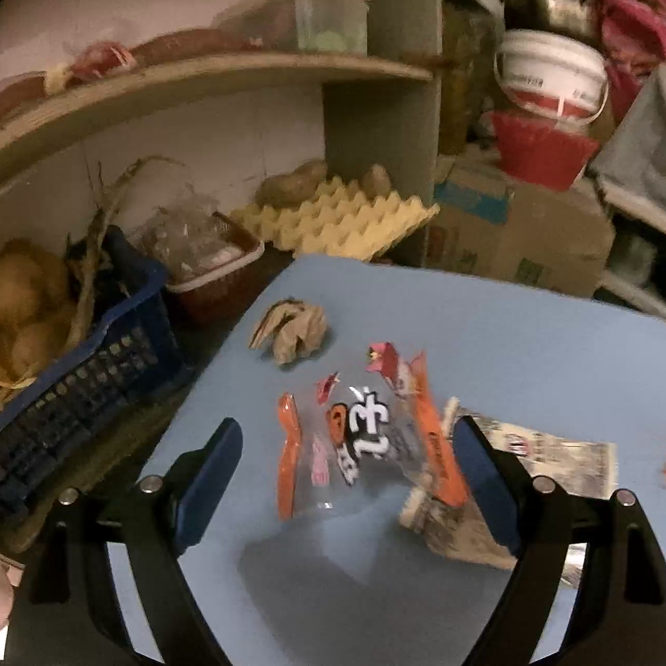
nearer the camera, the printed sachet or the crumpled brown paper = The printed sachet.
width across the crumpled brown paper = 4.5 cm.
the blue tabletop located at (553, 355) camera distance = 21.4 cm.
